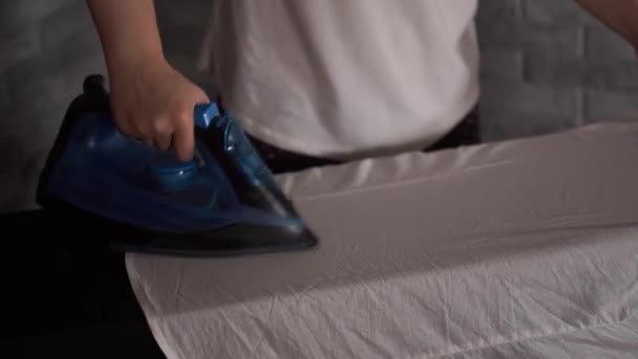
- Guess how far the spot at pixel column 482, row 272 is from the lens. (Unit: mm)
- 1128 millimeters.
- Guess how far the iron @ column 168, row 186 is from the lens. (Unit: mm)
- 1221 millimeters.
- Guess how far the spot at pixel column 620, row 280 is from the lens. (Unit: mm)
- 1153 millimeters.
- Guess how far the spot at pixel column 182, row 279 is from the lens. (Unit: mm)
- 1147 millimeters.
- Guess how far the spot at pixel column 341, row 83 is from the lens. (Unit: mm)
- 1363 millimeters.
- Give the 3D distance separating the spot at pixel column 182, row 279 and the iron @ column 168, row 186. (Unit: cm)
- Estimated: 11.4 centimeters.
